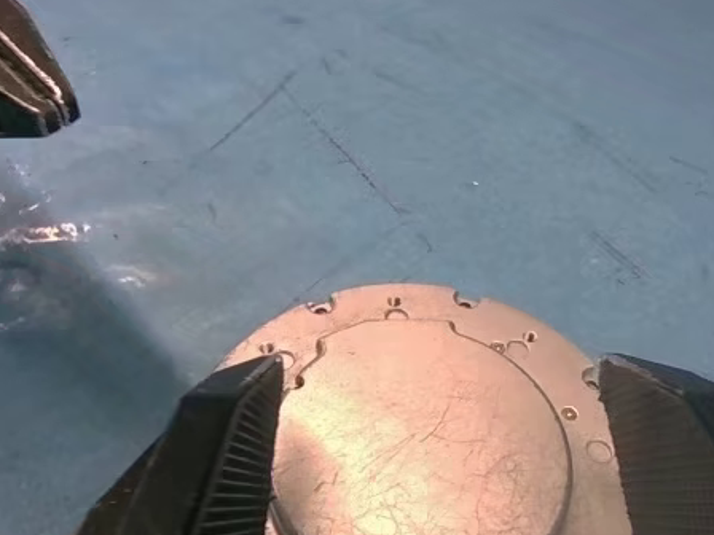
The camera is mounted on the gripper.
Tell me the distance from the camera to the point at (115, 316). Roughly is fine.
I'd estimate 19 cm.
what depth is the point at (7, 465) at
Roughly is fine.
16 cm, roughly.
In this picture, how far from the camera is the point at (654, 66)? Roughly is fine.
Roughly 28 cm.
